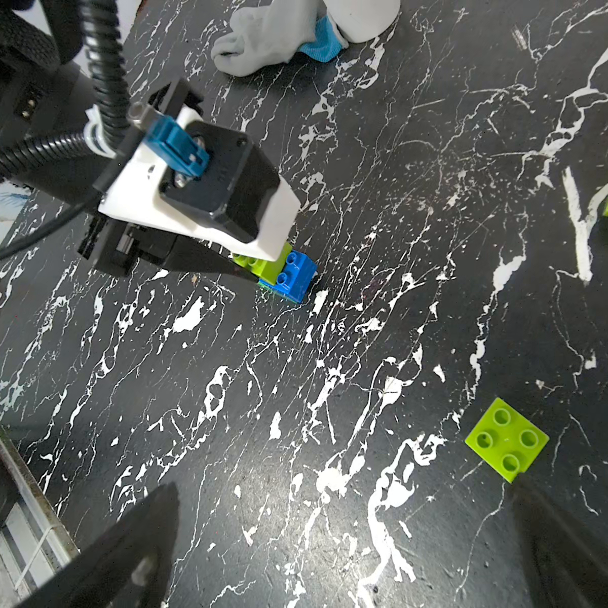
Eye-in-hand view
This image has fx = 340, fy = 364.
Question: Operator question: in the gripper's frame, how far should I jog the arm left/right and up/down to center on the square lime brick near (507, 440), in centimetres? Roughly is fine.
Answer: Right 9 centimetres; down 6 centimetres.

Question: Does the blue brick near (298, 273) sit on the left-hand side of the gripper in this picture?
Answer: Yes.

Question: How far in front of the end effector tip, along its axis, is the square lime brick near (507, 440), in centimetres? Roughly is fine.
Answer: 8 centimetres.

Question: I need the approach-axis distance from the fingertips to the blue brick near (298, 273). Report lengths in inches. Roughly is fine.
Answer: 7 inches.

